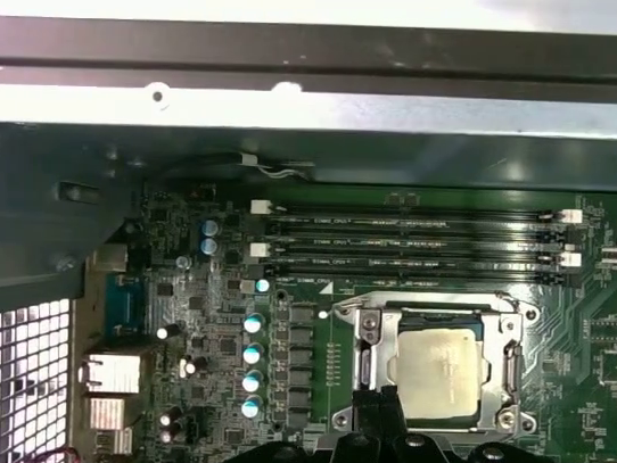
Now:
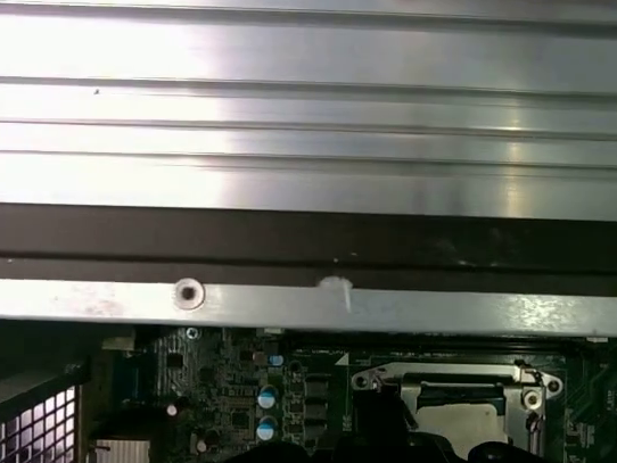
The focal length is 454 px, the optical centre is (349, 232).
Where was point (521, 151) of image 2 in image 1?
hidden
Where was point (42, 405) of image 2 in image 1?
[37, 309]
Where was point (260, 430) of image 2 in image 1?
[246, 354]
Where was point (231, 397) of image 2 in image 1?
[219, 325]
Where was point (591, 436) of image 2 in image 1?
[567, 363]
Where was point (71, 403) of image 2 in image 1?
[65, 315]
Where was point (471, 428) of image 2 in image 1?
[449, 353]
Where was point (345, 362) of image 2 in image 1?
[329, 290]
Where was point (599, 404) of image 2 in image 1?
[575, 332]
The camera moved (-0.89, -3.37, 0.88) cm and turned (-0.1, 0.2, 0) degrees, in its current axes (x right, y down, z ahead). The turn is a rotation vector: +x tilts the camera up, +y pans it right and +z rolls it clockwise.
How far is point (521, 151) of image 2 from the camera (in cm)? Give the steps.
In image 1: hidden, so can't triangulate
Depth by eye ≈ 25.3 cm
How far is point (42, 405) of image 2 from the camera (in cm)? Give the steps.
In image 1: (37, 309)
Lens distortion: small
With the camera's turn undone = (37, 309) rotated by (0.1, -0.2, 0) degrees = (35, 308)
Parallax in y = 308 − 405 = -97 px
Pixels from centre = 308 − 232 = 76 px
Depth = (focal length × move down − pixels from centre × move ahead) / parallax = (454 × (-3.37) − 76 × 0.88) / (-97) = (-1529.98 − 66.88) / (-97) = -1596.86 / (-97) = 16.5 cm
